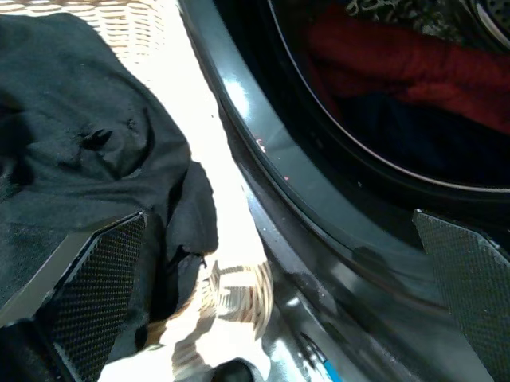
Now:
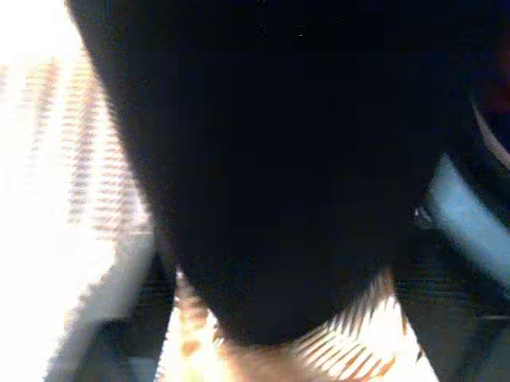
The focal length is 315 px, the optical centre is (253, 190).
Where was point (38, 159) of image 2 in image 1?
out of view
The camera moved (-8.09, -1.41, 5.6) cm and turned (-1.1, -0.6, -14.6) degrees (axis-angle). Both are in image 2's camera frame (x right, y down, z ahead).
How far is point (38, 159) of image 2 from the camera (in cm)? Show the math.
In image 1: out of view, so can't triangulate
Depth ≈ 17.7 cm
